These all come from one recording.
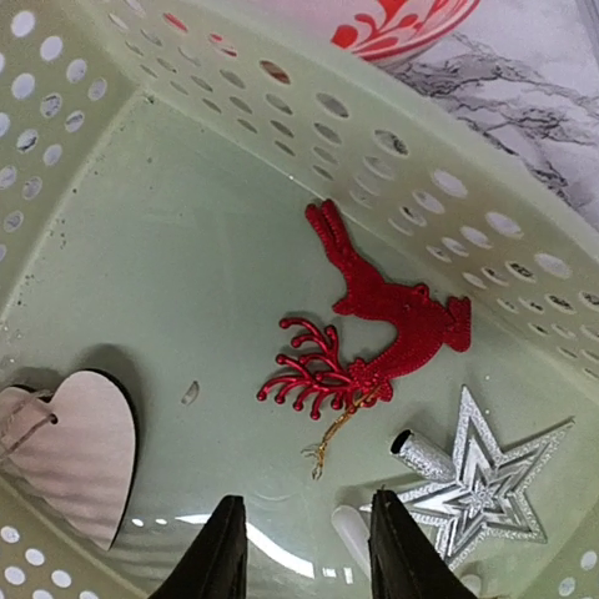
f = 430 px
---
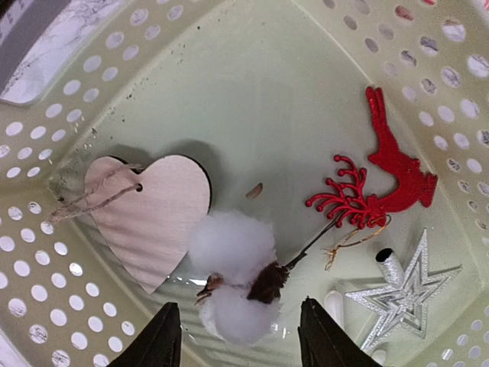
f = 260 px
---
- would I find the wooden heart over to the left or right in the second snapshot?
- Left
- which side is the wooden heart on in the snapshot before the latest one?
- Left
